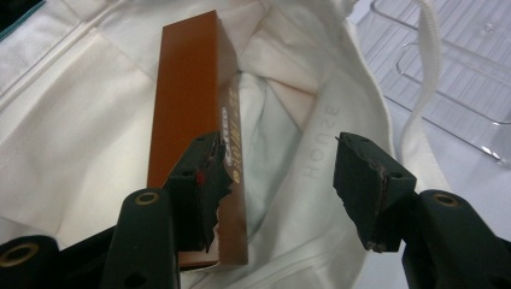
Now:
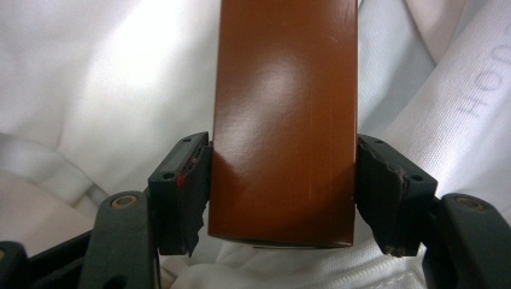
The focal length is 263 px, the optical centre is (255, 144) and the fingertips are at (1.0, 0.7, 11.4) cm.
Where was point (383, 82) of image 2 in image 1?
[280, 161]
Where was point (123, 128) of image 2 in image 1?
[103, 216]
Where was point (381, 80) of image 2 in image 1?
[279, 160]
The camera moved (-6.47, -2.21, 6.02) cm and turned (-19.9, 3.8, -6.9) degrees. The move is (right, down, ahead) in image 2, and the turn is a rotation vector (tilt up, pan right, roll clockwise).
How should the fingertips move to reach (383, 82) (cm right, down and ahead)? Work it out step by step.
Match in image 1: (280, 161)
Lens distortion: small
Without the rotation = (280, 161) rotated by (19.9, -3.8, 6.9) degrees = (266, 70)
Disparity in x = 266 - 383 = -117 px
Pixels from centre = 266 - 255 = 11 px
Depth = (focal length * move right - pixels from centre * move ahead) / disparity = (263 * (-6.47) - 11 * 6.02) / (-117) = (-1701.61 - 66.22) / (-117) = -1767.83 / (-117) = 15.1 cm
Right of the camera = (x - centre x) * depth / focal length = (383 - 255) * 15.1 / 263 = 7.3 cm
Down from the camera = (y - centre y) * depth / focal length = (82 - 144) * 15.1 / 263 = -3.6 cm
From the fingertips = (right, down, depth) - fingertips = (7.3, -3.6, 15.1) - (1.0, 0.7, 11.4) = (6.3, -4.3, 3.7) cm
If I closed now, would that point be between the fingertips? no
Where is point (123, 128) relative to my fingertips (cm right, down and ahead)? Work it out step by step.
Match in image 1: (103, 216)
Lens distortion: small
Without the rotation = (103, 216) rotated by (19.9, -3.8, 6.9) degrees = (80, 104)
Disparity in x = 80 - 123 = -43 px
Pixels from centre = 80 - 255 = -175 px
Depth = (focal length * move right - pixels from centre * move ahead) / disparity = (263 * (-6.47) - (-175) * 6.02) / (-43) = (-1701.61 - (-1053.5)) / (-43) = -648.11 / (-43) = 15.1 cm
Right of the camera = (x - centre x) * depth / focal length = (123 - 255) * 15.1 / 263 = -7.6 cm
Down from the camera = (y - centre y) * depth / focal length = (128 - 144) * 15.1 / 263 = -0.9 cm
From the fingertips = (right, down, depth) - fingertips = (-7.6, -0.9, 15.1) - (1.0, 0.7, 11.4) = (-8.6, -1.6, 3.7) cm
If I closed now, would that point be between the fingertips? no
